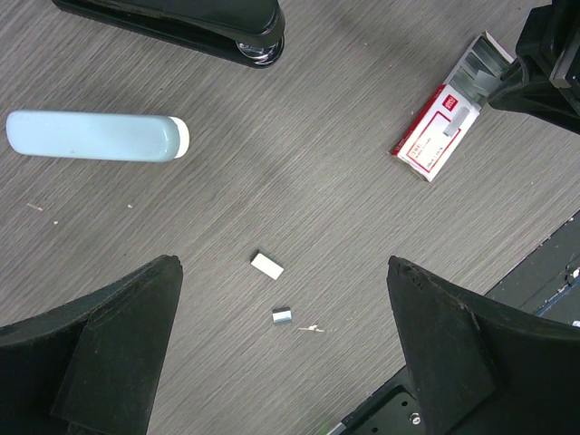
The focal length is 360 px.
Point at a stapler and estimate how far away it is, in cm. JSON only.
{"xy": [236, 31], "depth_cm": 19.6}
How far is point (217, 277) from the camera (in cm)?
29.7
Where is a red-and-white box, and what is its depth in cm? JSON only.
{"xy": [449, 113], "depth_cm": 28.0}
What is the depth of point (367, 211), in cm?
30.3
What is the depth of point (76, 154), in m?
0.216
